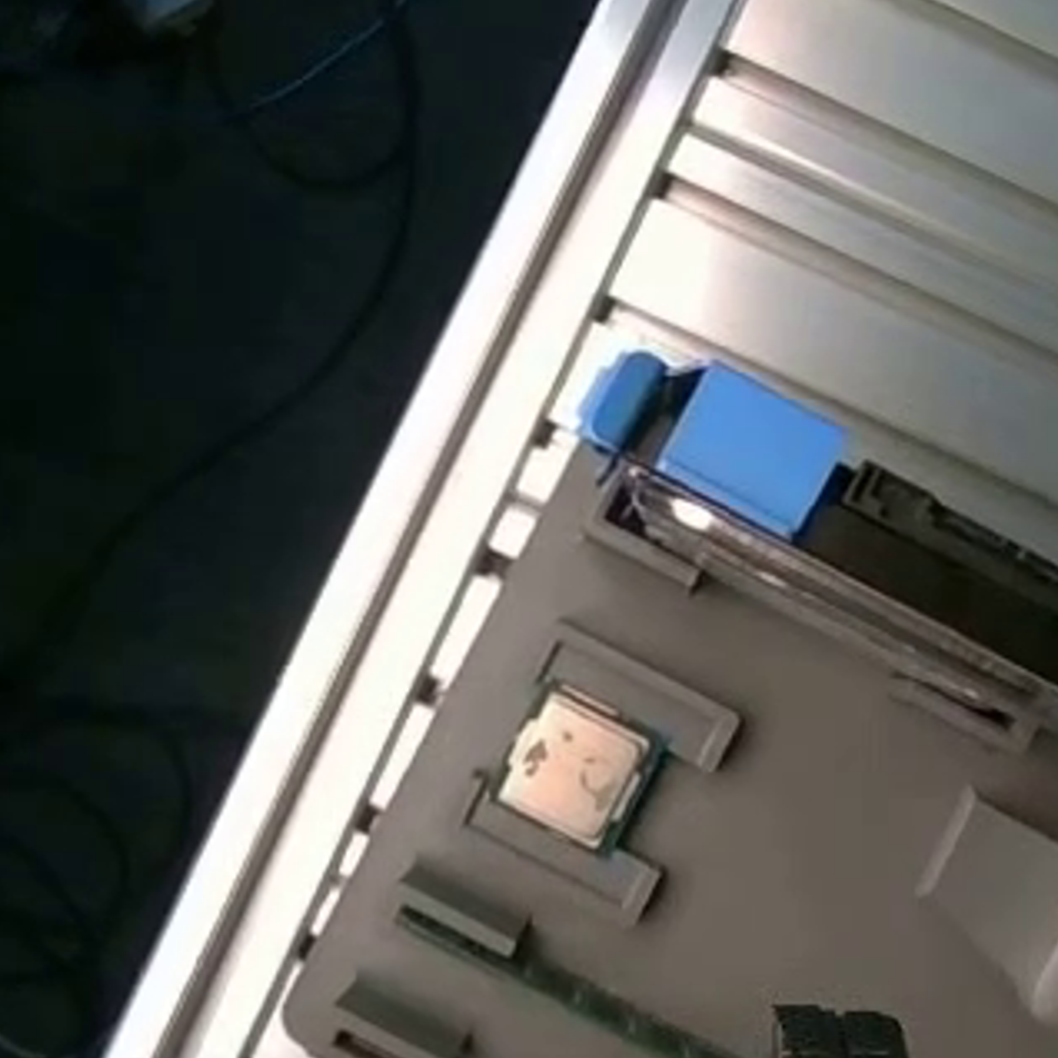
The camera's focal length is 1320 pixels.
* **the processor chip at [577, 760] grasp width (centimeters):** 4
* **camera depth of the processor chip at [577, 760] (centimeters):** 35
